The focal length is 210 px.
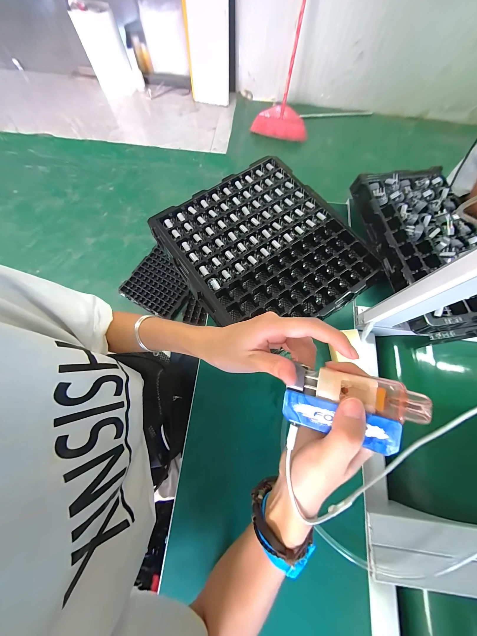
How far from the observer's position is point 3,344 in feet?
0.573

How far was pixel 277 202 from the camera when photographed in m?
0.484

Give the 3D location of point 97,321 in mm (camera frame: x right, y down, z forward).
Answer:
(-209, 5, 308)

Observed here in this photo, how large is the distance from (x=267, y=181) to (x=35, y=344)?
53.5 cm

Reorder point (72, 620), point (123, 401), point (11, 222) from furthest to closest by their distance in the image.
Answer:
point (11, 222) > point (123, 401) > point (72, 620)

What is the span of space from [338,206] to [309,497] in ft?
1.930

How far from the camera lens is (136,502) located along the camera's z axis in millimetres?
263

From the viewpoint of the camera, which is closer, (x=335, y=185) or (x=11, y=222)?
(x=11, y=222)

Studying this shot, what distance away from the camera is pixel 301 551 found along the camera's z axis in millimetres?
180

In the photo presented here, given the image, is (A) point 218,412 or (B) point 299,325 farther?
(A) point 218,412

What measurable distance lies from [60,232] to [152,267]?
0.730 metres

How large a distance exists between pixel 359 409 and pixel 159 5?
277.5 centimetres

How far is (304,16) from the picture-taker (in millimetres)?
1219

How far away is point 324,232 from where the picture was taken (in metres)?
0.463

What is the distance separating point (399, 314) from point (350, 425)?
301mm

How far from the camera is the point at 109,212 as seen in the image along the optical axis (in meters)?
1.447

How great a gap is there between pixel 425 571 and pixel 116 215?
75.50 inches

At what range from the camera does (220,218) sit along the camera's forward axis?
0.470 meters

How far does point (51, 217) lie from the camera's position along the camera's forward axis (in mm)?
1463

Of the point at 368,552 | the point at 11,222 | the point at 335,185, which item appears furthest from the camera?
the point at 335,185

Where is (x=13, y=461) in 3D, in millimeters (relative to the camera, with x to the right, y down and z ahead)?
(-176, 112, 163)

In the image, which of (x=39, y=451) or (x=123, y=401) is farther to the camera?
(x=123, y=401)

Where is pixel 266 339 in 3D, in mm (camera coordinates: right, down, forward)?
(25, 19, 189)
